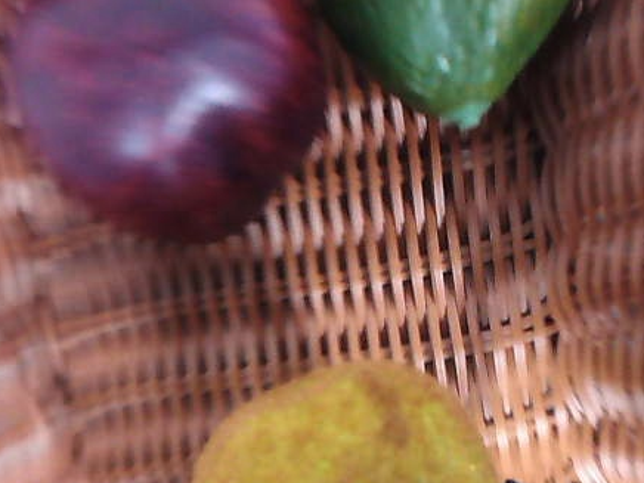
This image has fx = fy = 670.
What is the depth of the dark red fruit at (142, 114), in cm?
12.4
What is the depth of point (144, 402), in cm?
18.2
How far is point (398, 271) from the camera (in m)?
0.17
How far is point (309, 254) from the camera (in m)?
0.17
